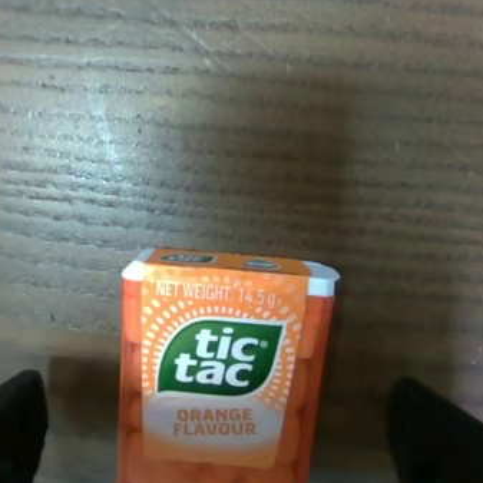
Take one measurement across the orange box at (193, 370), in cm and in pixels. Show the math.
Physical span ≈ 3.6 cm
Edge pixels: (122, 368), (320, 374)
Span in the image = √((320 - 122)² + (374 - 368)²) = 198 px
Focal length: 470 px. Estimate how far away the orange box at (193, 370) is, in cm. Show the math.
Depth = focal length × physical span / span in the image = 470 × 3.6 / 198 = 8.5 cm
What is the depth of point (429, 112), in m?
0.09
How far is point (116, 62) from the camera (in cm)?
9.1
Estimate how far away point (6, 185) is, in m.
0.10
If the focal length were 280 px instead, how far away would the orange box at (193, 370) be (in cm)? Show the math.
Depth = focal length × physical span / span in the image = 280 × 3.6 / 198 = 5.1 cm
